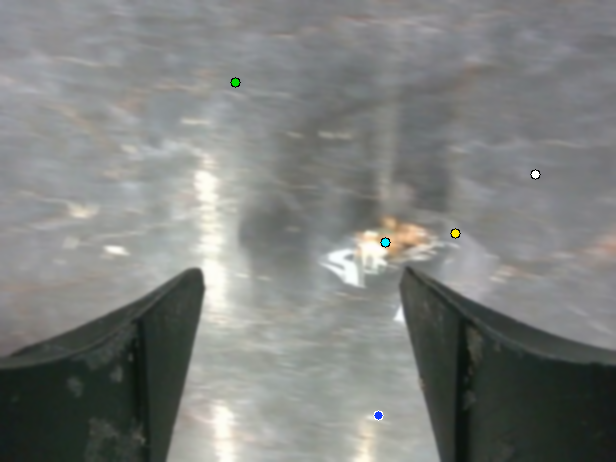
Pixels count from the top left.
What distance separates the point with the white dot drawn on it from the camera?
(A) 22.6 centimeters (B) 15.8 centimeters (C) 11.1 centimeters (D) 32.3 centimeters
B
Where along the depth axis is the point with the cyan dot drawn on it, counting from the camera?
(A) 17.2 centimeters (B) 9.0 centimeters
A
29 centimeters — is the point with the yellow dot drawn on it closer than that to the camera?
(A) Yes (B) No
A
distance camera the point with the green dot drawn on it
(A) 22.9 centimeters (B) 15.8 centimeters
B
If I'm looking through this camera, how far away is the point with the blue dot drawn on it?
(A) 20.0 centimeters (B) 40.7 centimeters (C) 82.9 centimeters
A
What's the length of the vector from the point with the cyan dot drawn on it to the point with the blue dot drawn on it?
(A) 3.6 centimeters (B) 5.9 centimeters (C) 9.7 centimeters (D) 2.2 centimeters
C
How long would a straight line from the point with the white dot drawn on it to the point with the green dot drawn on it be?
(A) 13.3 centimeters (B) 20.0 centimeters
A
